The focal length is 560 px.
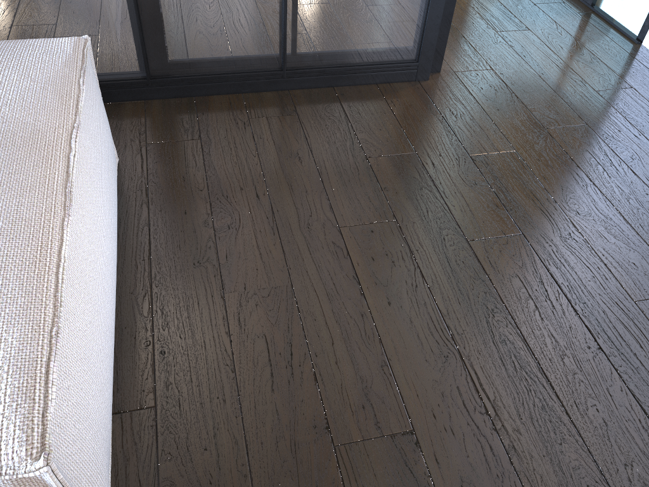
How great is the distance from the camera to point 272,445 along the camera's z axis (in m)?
0.99

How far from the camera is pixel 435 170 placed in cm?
157

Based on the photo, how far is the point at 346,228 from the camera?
4.54ft

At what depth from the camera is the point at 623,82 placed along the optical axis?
6.56 ft

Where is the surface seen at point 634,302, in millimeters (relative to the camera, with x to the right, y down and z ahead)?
(704, 125, 1276)

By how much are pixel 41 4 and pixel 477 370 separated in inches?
56.1

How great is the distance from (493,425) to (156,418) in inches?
24.2

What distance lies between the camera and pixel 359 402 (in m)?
1.05

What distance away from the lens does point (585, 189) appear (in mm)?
1553

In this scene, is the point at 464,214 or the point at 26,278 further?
the point at 464,214

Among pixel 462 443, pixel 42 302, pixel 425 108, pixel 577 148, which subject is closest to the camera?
pixel 42 302

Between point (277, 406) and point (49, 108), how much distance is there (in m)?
0.69

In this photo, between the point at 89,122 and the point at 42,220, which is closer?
the point at 42,220

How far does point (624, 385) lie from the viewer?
3.66 ft

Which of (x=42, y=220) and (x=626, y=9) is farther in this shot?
(x=626, y=9)

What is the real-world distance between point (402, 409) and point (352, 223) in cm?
51

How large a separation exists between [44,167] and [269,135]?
31.6 inches

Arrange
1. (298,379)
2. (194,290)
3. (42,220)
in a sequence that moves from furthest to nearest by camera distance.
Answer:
(194,290) → (298,379) → (42,220)

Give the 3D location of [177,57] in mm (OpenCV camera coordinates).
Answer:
(-439, -565, 1674)

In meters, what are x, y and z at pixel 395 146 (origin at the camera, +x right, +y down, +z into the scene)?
(0.21, -0.29, 1.64)

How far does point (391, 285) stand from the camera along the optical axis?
1264 millimetres

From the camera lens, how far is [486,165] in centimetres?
160

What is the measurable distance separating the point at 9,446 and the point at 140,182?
95 centimetres
